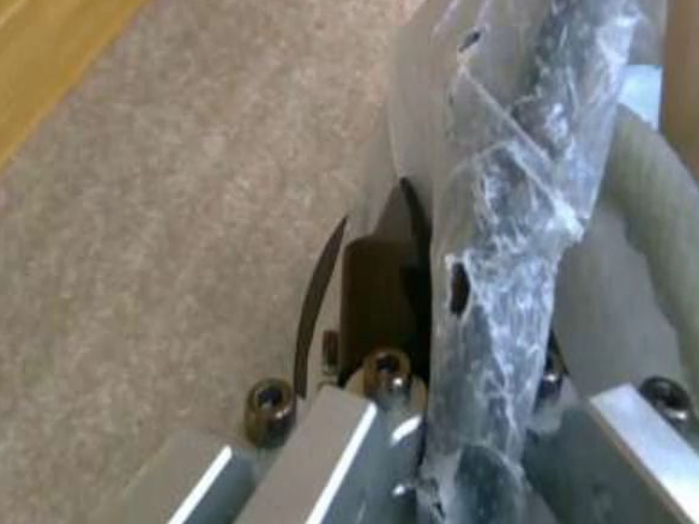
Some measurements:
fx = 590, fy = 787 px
**Which is nearer to the camera, would you say: the surface at (283, 8) or the surface at (257, 288)?**
The surface at (257, 288)

**How far off is the surface at (170, 521) from the surface at (234, 296), in cm? A rough figure will do.**
37 centimeters

**Judging from the image, how far is the surface at (329, 474) from the surface at (257, 288), in cm? A rough figure will do.**
37 centimeters

**Could you estimate how far the surface at (234, 296) is from the camera, in cm? A rough figure will do.**
44 centimeters

**What is the Euclidean distance between the surface at (283, 8) and the surface at (178, 114), in cm? A rough figure will do.**
12 centimeters

**Less than 10 centimeters from the camera: is that where the surface at (170, 521) is?**
Yes

